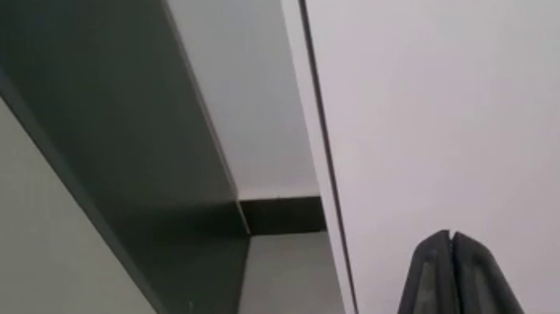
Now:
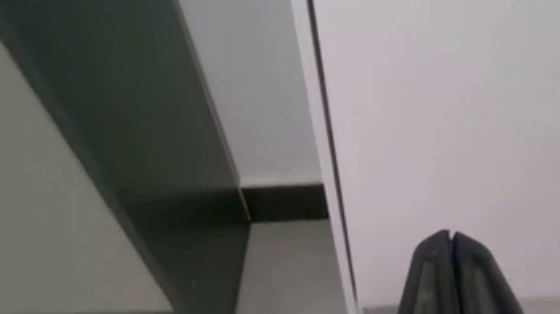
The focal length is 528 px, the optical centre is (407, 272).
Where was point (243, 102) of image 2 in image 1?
[240, 114]
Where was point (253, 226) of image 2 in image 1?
[252, 239]
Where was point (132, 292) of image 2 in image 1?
[125, 313]
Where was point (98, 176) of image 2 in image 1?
[88, 200]
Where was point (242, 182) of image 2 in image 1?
[240, 195]
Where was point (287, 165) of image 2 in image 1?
[286, 177]
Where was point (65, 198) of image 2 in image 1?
[54, 223]
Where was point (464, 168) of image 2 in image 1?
[470, 188]
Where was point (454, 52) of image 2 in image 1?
[460, 70]
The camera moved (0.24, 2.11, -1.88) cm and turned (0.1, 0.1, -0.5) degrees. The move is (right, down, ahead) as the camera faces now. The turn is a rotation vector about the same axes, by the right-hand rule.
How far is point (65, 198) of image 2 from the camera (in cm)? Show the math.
Match in image 1: (54, 223)
Lens distortion: small
Corrected for the turn = (54, 223) rotated by (-0.1, -0.1, 0.5) degrees = (53, 221)
Parallax in y = 221 - 198 = 23 px
Pixels from centre = 221 - 272 = -51 px
Depth = (focal length · move down - pixels from centre · move ahead) / parallax = (528 · 2.11 - (-51) · (-1.88)) / 23 = (1114.08 - 95.88) / 23 = 1018.2 / 23 = 44.3 cm
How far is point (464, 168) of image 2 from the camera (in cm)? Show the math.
Match in image 1: (470, 188)
Lens distortion: small
Corrected for the turn = (470, 188) rotated by (-0.1, -0.1, 0.5) degrees = (470, 190)
Parallax in y = 190 - 168 = 22 px
Pixels from centre = 190 - 272 = -82 px
Depth = (focal length · move down - pixels from centre · move ahead) / parallax = (528 · 2.11 - (-82) · (-1.88)) / 22 = (1114.08 - 154.16) / 22 = 959.92 / 22 = 43.6 cm
